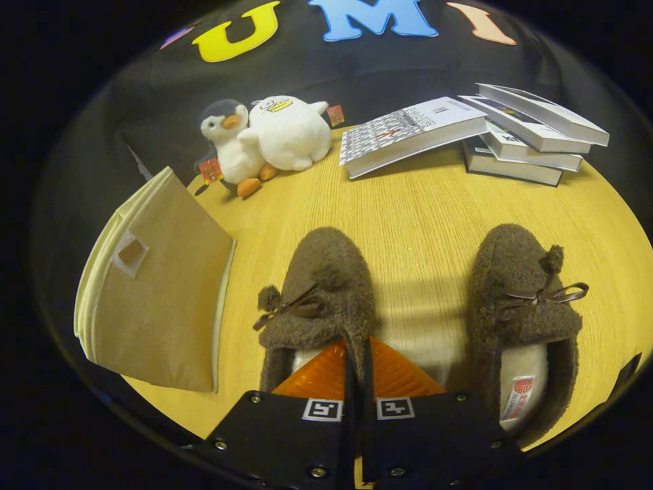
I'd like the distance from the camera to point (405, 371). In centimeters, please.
Approximately 9.0 cm.

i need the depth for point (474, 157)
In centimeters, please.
Roughly 24.7 cm from the viewpoint.

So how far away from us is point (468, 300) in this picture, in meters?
Somewhere near 0.178 m.

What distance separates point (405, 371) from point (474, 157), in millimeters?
Roughly 322 mm in a straight line.

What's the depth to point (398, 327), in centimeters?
It's roughly 19.1 cm from the lens.

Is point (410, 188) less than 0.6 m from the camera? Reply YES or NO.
YES

